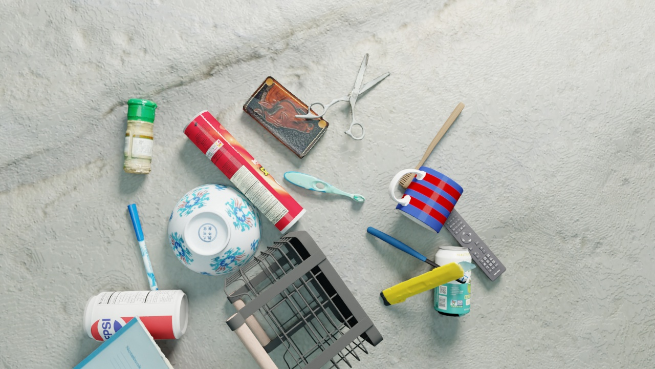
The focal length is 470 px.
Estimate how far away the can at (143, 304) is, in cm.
69.1
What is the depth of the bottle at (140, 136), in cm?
70.9
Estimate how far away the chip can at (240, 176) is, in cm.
71.3
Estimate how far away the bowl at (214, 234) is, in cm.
69.7
